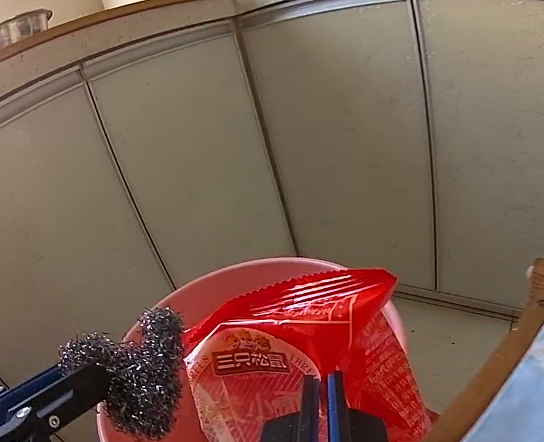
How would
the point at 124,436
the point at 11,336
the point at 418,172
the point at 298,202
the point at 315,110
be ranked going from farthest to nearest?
the point at 298,202 > the point at 315,110 > the point at 418,172 > the point at 11,336 > the point at 124,436

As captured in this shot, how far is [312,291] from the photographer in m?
0.124

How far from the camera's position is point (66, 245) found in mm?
539

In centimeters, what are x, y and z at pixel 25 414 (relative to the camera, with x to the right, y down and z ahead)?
(-9.5, 6.6, 10.8)

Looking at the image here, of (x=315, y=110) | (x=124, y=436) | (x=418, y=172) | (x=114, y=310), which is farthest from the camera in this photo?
(x=315, y=110)

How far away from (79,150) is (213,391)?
0.536m

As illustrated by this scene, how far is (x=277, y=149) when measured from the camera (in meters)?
0.888

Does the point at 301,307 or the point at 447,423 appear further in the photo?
the point at 447,423

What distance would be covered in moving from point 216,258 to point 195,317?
0.477 meters

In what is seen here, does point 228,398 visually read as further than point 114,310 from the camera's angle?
No

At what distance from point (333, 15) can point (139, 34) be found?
13.48 inches

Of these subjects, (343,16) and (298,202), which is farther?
(298,202)

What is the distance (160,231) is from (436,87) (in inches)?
21.65

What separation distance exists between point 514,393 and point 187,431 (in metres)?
0.273

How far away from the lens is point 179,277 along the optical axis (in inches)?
28.65

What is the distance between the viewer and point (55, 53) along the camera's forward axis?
1.541 feet

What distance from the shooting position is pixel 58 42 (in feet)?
1.537

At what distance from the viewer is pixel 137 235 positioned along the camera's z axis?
646mm

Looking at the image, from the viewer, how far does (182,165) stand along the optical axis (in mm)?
709

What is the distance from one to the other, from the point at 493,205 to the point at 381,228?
0.867 ft

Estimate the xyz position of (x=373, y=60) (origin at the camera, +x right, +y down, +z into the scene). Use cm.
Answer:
(17.3, -29.8, 64.1)

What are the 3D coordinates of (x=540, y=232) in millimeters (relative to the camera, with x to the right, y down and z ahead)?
(493, 2, 586)

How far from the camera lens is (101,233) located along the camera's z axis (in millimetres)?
589
